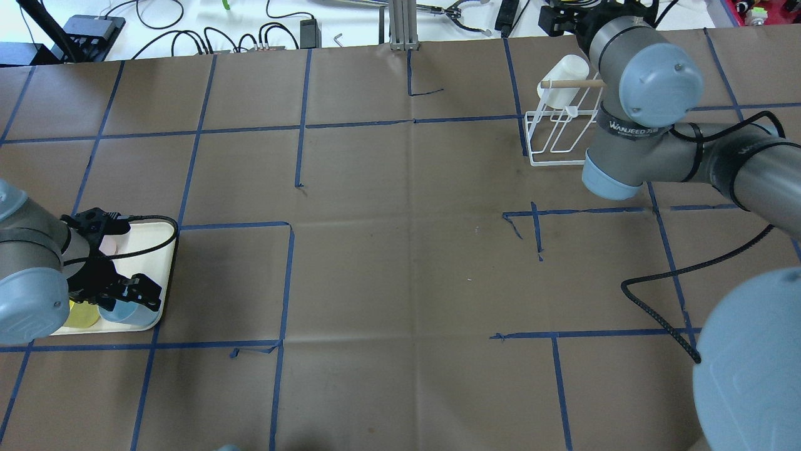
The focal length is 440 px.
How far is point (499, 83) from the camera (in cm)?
101.3
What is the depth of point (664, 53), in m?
0.445
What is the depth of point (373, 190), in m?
0.913
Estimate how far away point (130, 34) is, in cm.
127.2
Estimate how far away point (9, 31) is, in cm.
130.1
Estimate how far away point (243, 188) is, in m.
0.938
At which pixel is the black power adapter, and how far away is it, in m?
(310, 33), 1.206 m
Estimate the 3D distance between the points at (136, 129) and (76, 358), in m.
0.517
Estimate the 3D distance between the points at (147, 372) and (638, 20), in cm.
93.8
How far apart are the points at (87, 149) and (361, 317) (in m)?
0.757
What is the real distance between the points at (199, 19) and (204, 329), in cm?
94.9
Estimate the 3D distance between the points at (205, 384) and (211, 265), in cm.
22.6
